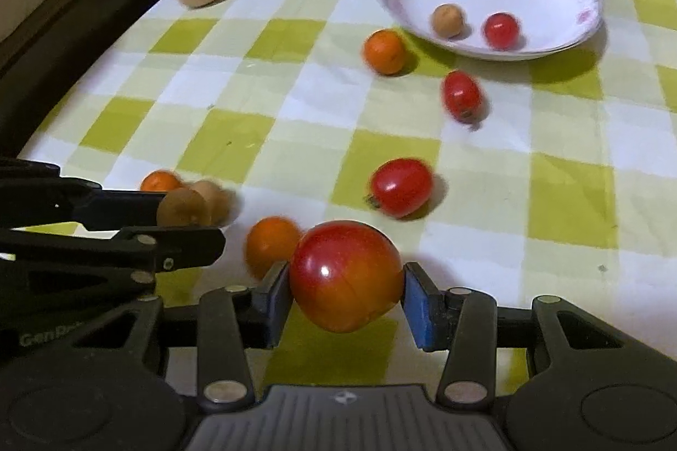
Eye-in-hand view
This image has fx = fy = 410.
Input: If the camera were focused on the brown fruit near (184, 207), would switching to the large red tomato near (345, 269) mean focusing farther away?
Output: No
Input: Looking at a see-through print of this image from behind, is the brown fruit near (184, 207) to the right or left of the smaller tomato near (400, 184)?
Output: Right
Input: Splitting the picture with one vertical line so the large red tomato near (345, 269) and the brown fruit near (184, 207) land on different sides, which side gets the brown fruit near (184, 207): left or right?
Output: Left
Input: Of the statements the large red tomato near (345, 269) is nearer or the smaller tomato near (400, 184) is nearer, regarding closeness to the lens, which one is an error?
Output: The smaller tomato is nearer
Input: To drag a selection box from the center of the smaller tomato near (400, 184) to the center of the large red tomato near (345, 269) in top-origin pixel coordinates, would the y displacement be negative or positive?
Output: Positive
